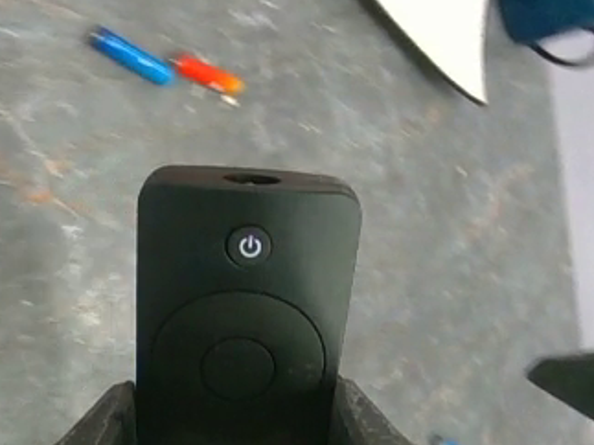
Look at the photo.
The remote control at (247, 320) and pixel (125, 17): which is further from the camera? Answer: The farther one is pixel (125, 17).
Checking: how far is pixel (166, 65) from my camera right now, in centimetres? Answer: Approximately 35.3 centimetres.
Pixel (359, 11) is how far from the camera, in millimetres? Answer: Around 518 millimetres.
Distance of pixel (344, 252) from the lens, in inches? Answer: About 5.1 inches from the camera.
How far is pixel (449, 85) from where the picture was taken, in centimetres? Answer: 60.8 centimetres.
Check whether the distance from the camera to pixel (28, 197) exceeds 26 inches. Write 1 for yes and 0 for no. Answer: 0
